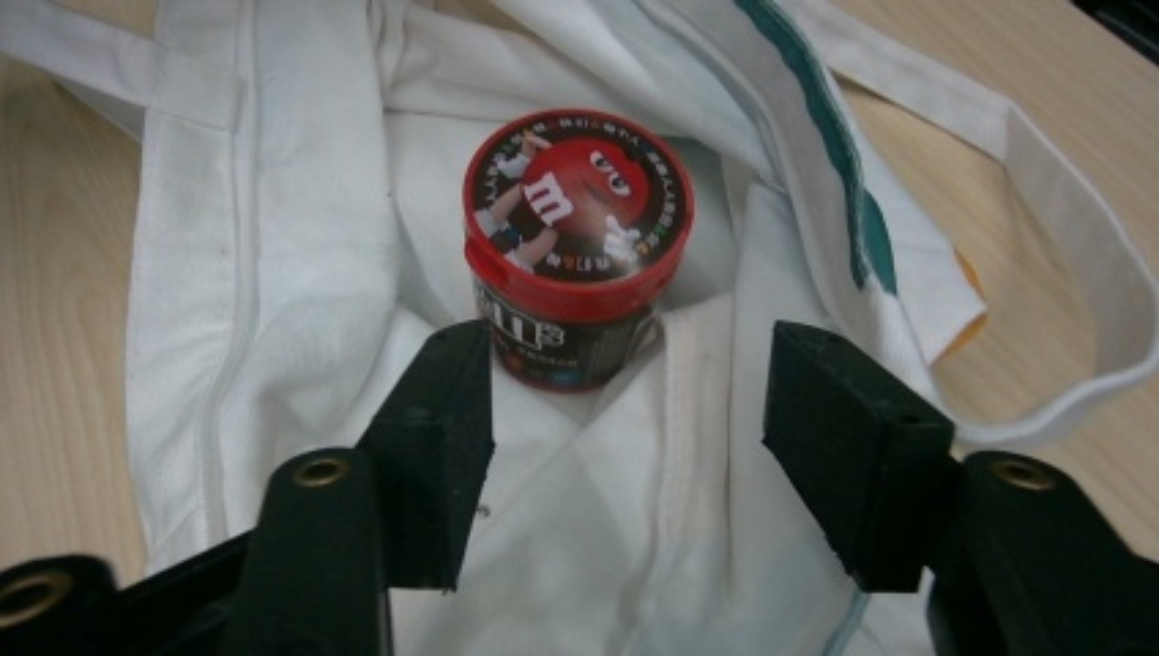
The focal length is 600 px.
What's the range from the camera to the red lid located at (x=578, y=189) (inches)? 6.3 in
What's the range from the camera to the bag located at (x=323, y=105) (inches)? 9.3 in
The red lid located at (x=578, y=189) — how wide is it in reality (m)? 0.061 m
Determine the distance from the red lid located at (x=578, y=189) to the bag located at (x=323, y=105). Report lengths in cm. 13.8 cm
